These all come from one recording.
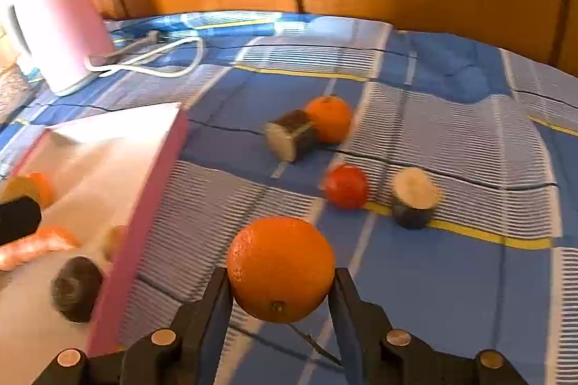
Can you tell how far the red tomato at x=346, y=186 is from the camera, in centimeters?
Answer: 20.3 centimetres
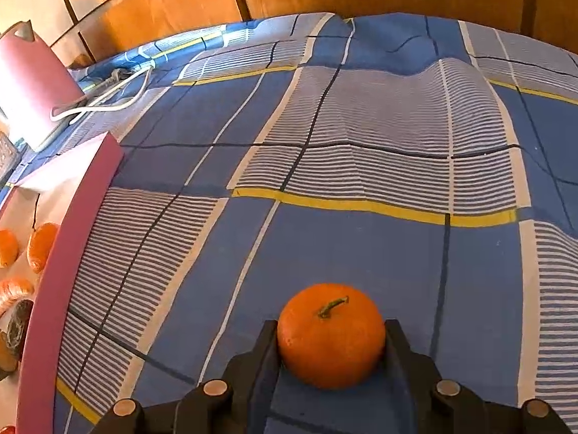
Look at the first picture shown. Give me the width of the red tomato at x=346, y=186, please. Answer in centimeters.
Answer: 3.1 centimetres
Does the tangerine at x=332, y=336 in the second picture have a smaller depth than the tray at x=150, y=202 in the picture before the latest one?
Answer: yep
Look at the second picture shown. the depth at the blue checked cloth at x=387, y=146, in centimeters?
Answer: 18.7 centimetres
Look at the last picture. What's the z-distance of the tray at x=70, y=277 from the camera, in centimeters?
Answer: 15.8 centimetres
